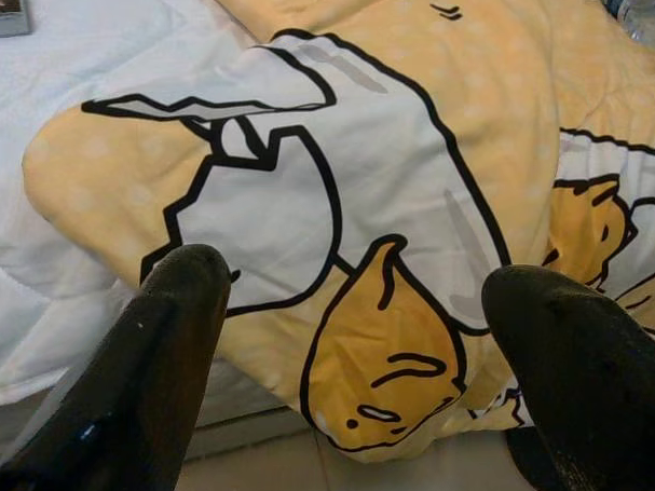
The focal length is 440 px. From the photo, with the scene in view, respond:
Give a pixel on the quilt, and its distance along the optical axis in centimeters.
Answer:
(500, 127), 26.4 centimeters

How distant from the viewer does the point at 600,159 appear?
1.101 feet

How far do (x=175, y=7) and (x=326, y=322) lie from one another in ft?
0.826

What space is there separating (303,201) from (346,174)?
2.9 centimetres

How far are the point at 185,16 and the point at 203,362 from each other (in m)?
0.308

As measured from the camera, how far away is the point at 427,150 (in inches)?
9.98

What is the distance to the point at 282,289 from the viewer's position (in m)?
0.256

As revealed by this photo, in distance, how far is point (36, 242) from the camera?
0.764 ft

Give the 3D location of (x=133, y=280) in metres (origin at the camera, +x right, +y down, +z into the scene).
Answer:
(-0.101, 0.018, 0.227)

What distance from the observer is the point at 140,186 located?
0.220m

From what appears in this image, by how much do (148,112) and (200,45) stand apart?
0.327 ft

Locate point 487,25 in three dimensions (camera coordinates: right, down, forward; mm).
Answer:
(108, -149, 295)

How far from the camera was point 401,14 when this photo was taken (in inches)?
11.62

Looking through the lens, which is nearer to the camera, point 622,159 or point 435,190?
point 435,190

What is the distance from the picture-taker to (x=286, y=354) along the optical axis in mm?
278

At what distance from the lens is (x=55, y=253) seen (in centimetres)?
23.5

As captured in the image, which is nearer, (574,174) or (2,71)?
(2,71)

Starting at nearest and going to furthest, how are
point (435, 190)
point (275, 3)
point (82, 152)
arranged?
1. point (82, 152)
2. point (435, 190)
3. point (275, 3)
